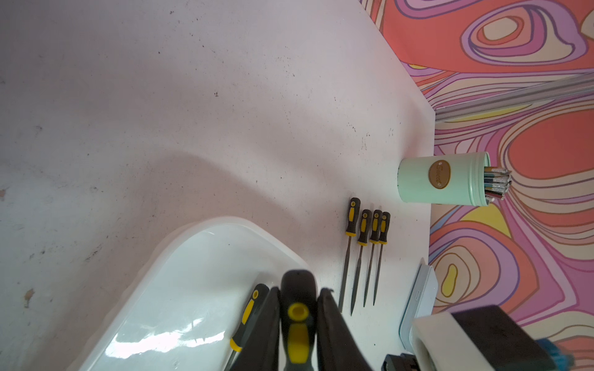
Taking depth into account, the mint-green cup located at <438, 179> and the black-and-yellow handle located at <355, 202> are 21.4 cm apart.
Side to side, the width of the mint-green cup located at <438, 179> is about 9.7 cm.
